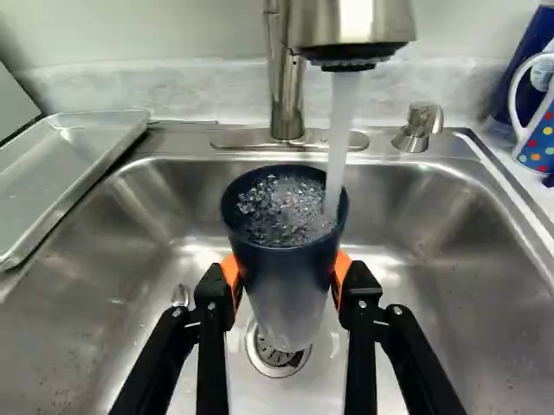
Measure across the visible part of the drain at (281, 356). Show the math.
True size ~ 10.0 cm
Edge pixels: (245, 341), (302, 366)
Size in pixels = sqrt((302 - 245)**2 + (366 - 341)**2) = 62 px
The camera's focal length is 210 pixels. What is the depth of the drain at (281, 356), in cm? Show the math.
Distance = focal length * true size / size in pixels = 210 * 10.0 / 62 = 33.9 cm
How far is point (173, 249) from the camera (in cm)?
42.4
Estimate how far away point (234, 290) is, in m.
0.15
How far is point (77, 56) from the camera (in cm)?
36.3
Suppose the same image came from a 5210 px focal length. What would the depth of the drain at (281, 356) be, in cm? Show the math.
Distance = focal length * true size / size in pixels = 5210 * 10.0 / 62 = 840.3 cm
